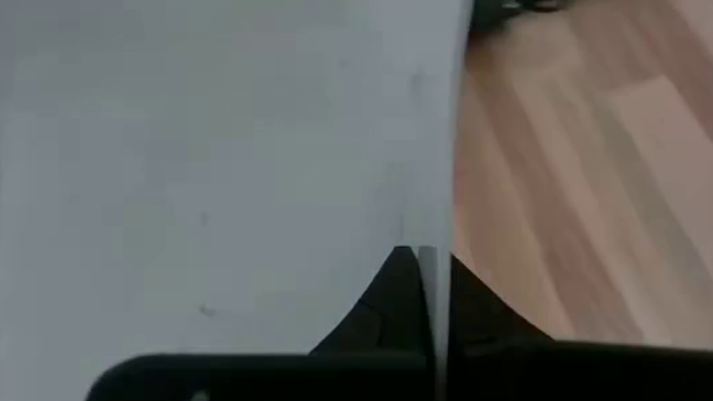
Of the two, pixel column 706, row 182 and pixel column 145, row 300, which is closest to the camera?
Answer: That's pixel column 145, row 300.
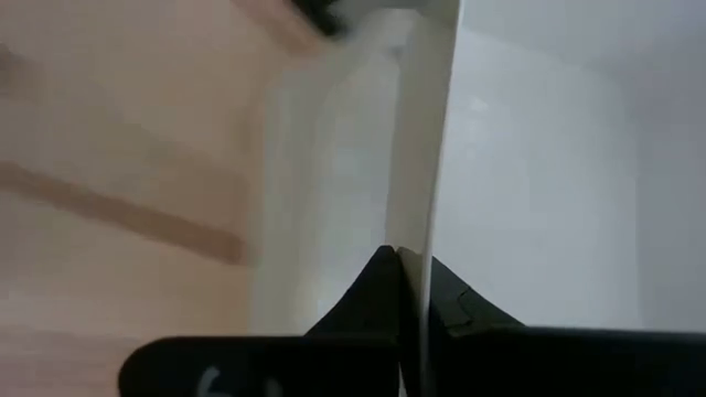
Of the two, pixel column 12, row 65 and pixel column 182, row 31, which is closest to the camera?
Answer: That's pixel column 12, row 65.
